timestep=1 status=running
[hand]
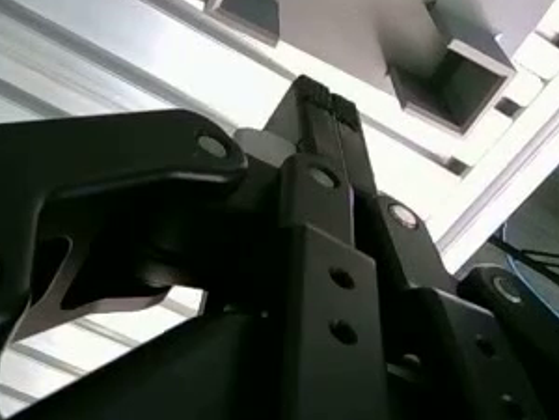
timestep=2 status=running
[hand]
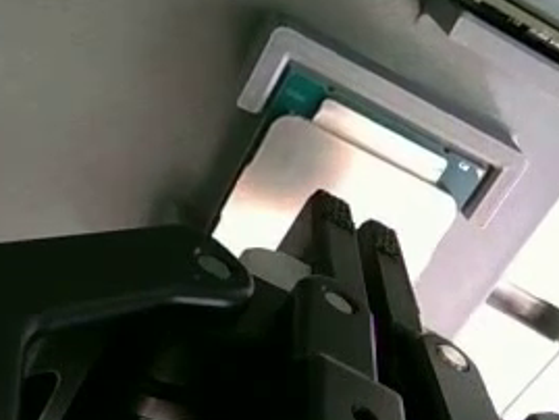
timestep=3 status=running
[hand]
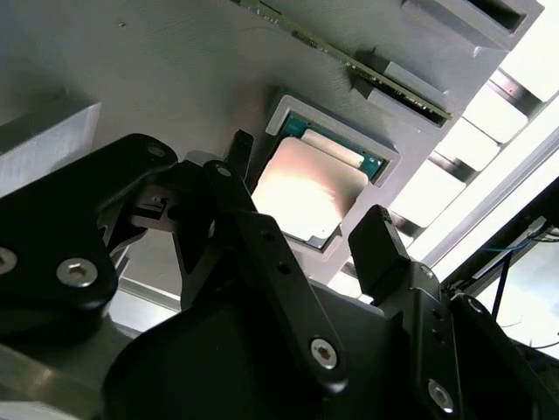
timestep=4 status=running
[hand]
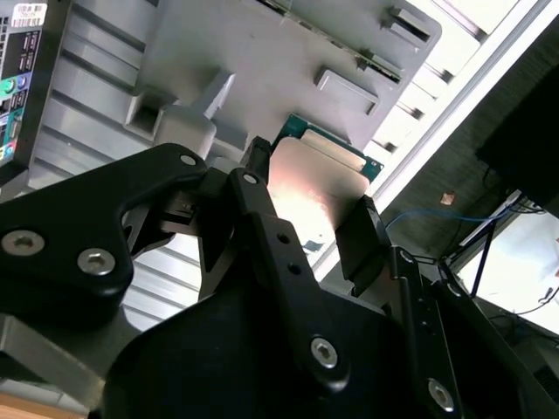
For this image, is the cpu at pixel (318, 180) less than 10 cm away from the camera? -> No.
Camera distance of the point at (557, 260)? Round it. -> 132 cm.
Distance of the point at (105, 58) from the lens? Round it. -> 30 cm.
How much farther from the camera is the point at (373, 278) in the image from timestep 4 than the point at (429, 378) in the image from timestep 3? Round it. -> 5 cm.
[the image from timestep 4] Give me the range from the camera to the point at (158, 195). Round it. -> 9 cm.
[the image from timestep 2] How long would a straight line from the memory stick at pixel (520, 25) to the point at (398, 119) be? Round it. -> 3 cm.
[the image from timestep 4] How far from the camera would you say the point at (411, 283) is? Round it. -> 10 cm.
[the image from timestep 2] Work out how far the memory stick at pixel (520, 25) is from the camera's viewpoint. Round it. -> 15 cm.
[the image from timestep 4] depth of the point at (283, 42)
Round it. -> 29 cm.
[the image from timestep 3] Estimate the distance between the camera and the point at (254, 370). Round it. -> 6 cm.
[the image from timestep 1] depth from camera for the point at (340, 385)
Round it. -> 8 cm.
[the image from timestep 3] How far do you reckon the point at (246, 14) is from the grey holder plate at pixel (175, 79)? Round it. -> 4 cm.
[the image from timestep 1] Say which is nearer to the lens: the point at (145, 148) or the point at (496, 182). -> The point at (145, 148).
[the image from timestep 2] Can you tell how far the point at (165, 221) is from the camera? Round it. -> 19 cm.
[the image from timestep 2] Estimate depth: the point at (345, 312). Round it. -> 12 cm.
